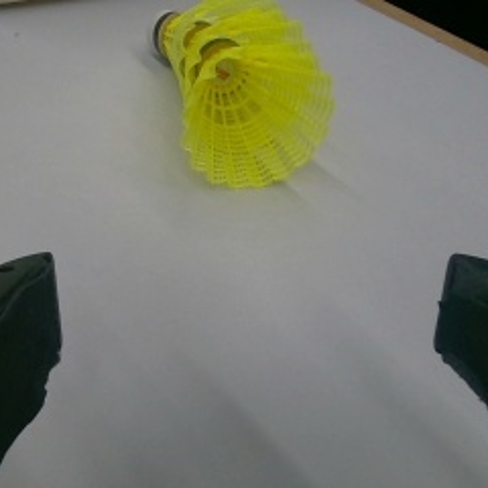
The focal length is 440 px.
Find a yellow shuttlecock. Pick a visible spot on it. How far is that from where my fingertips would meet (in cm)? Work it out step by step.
Where the fingertips would meet: at (243, 269), depth ≈ 11.2 cm
Yellow shuttlecock: at (255, 86), depth ≈ 20.4 cm
Forward = object depth − fingertip depth = 20.4 − 11.2 = 9.2 cm
Right of the fingertips ≈ 1.3 cm
Down from the fingertips ≈ -7.9 cm
Distance = √(forward² + right² + down²) = √(9.2² + 1.3² + (-7.9)²) = 12.2 cm
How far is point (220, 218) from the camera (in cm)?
18.4
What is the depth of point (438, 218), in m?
0.207
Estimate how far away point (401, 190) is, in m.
0.217
